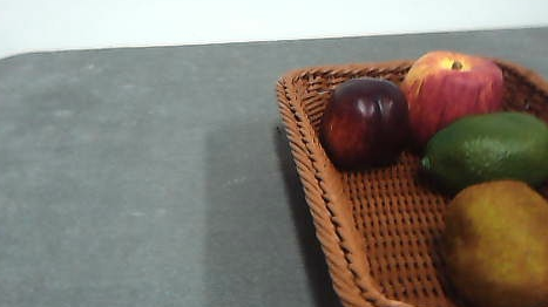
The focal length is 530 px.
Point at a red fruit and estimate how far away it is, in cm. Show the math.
Pixel: (453, 87)
Edge pixels: (407, 106), (497, 66)
Apparent size = √((497 − 407)² + (106 − 66)²) = 98 px
True size ≈ 6.6 cm
Depth = focal length × true size ÷ apparent size = 530 × 6.6 ÷ 98 = 35.7 cm
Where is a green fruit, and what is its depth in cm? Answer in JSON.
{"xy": [492, 148], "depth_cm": 32.6}
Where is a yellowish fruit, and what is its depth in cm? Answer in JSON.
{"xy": [507, 245], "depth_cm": 24.9}
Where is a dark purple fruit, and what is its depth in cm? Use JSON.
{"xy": [365, 122], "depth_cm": 36.0}
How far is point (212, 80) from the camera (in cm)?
59.8
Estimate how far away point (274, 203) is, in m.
0.376
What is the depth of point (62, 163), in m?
0.436
